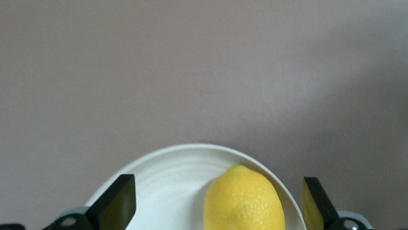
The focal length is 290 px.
Question: What does the arm have to do, in the gripper's frame, to bring its fingertips to the lemon near 243,212? Roughly is fine.
Answer: Move the gripper 1 cm right, 3 cm down and 4 cm forward.

